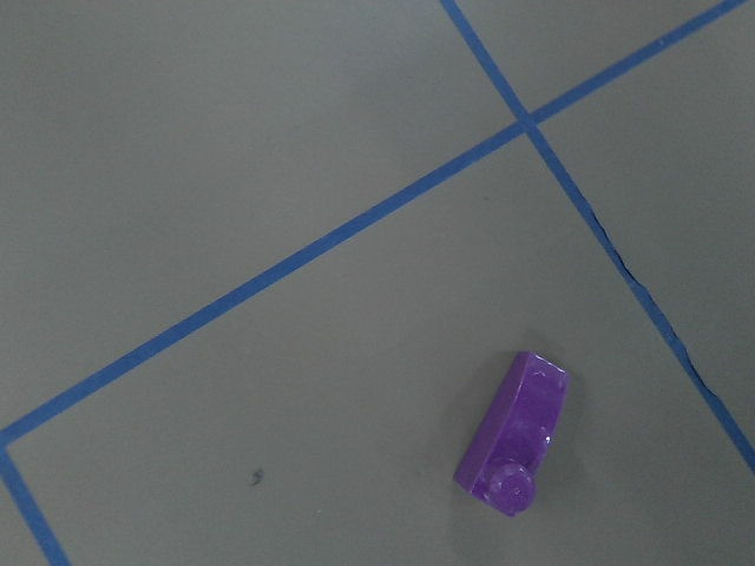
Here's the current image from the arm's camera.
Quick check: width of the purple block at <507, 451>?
4.5 centimetres.
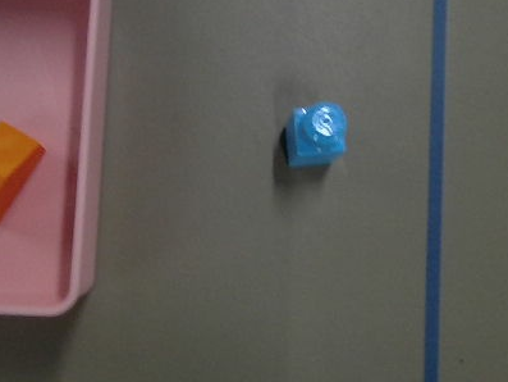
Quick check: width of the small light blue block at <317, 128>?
4.1 centimetres.
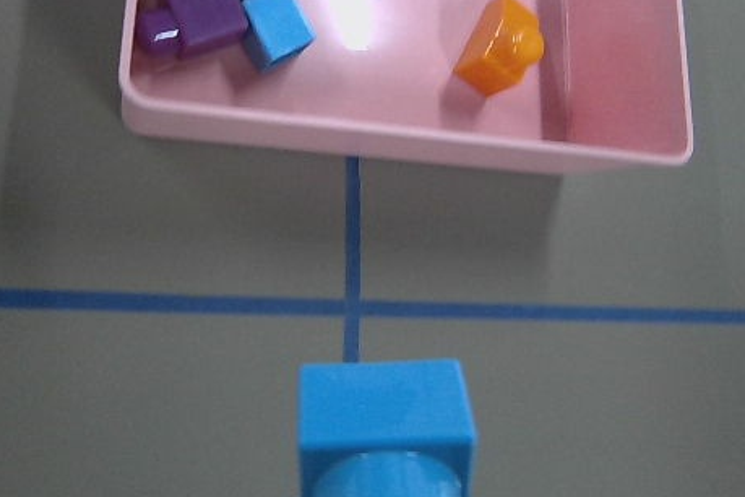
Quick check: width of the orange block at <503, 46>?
6.6 centimetres.
